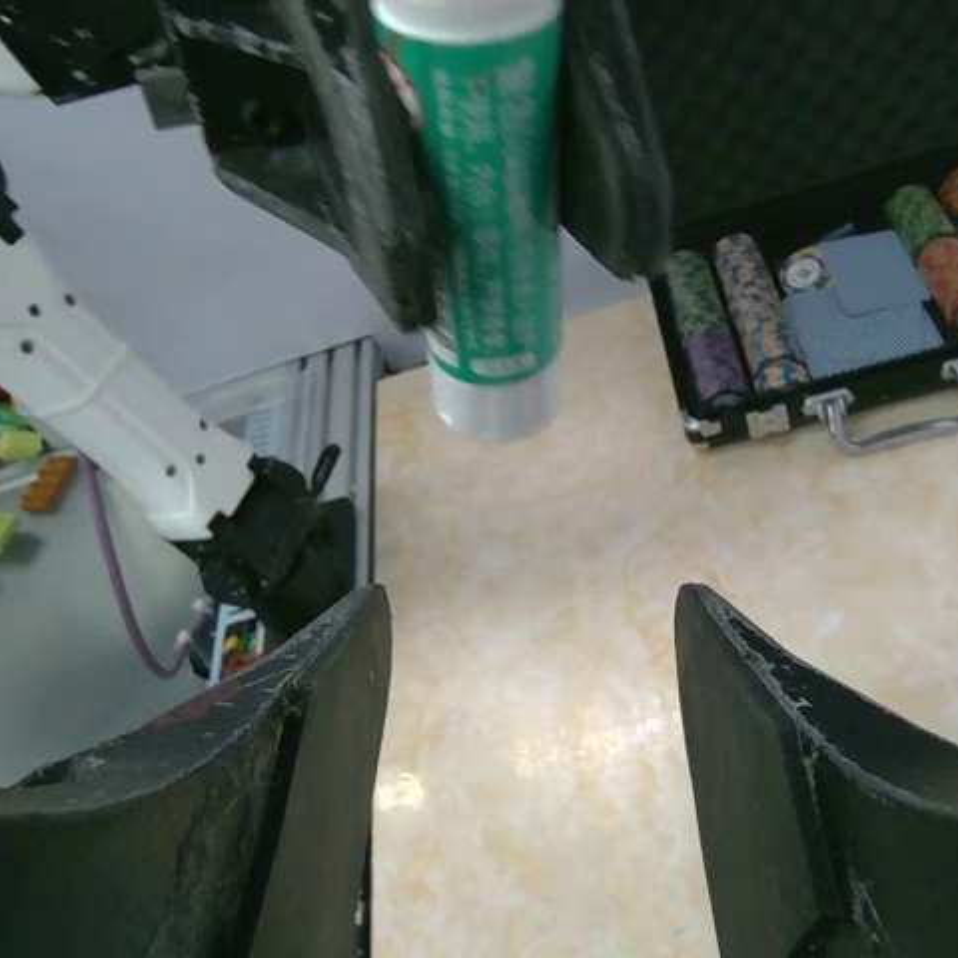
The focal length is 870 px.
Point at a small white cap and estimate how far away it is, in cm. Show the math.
Location: (501, 414)
Edges: (436, 404), (560, 400)
Size in pixels = sqrt((560 - 436)**2 + (404 - 400)**2) = 124 px
Real size ~ 1.7 cm
Distance from the camera = focal length * real size / size in pixels = 870 * 1.7 / 124 = 11.9 cm
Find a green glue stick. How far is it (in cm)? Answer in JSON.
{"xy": [472, 50], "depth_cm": 8.6}
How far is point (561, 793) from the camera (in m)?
0.521
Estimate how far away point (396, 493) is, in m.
0.719
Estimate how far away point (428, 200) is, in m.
0.098
